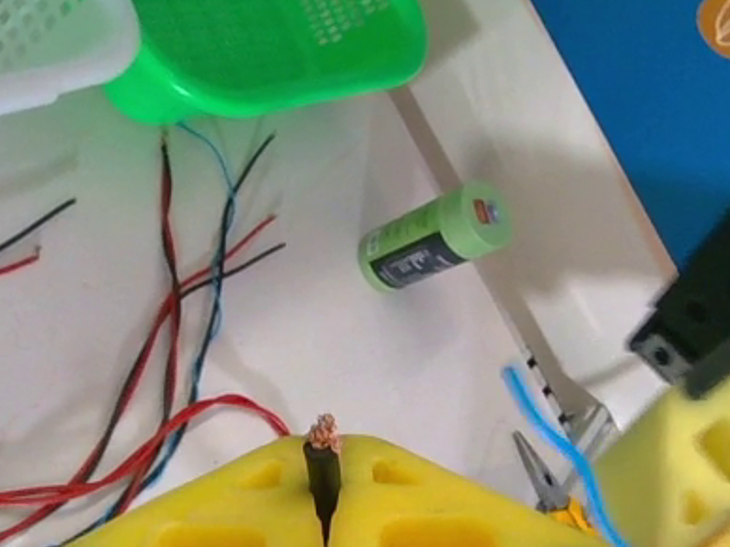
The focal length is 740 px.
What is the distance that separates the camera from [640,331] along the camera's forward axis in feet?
0.740

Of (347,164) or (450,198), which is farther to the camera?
(347,164)

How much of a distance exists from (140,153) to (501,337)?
1.157 ft

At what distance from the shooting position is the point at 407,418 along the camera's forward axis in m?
0.550

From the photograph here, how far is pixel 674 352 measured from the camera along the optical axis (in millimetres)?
215

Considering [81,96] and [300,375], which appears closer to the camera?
[81,96]

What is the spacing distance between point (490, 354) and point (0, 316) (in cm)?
39.8

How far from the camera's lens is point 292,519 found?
0.241 feet

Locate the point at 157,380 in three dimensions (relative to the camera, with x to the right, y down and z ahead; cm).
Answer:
(-11.9, 6.1, 42.2)

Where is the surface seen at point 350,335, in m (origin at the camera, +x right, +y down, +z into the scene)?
(-0.011, 0.043, 0.536)

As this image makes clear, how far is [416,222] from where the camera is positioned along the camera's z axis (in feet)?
1.722

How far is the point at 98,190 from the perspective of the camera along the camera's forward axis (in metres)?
0.430

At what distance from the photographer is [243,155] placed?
1.697 feet

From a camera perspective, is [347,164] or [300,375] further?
[347,164]

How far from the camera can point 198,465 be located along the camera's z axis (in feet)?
1.398

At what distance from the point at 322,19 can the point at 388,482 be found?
0.547 m

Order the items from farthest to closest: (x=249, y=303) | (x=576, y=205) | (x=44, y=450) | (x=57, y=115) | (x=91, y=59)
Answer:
(x=576, y=205) > (x=249, y=303) > (x=57, y=115) > (x=44, y=450) > (x=91, y=59)

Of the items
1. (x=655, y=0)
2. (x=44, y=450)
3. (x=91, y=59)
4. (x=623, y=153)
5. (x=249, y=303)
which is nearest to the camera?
(x=91, y=59)

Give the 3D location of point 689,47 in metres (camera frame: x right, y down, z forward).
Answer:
(0.250, -0.174, 0.571)

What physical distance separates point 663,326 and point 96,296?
30.5cm

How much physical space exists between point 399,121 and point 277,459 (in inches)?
23.17

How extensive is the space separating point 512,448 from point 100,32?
17.78 inches

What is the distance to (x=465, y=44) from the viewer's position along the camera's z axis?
0.673m
